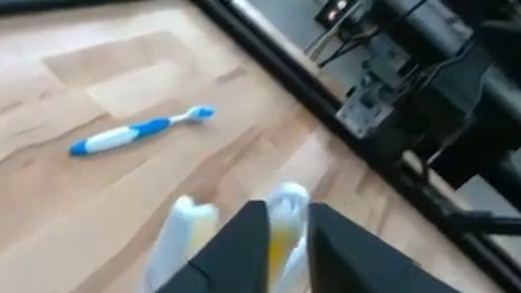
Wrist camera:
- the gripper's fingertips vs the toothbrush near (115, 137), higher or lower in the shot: lower
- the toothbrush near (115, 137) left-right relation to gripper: left
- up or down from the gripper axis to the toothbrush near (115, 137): down
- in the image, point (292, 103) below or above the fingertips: above
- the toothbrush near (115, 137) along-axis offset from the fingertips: 0.29 m
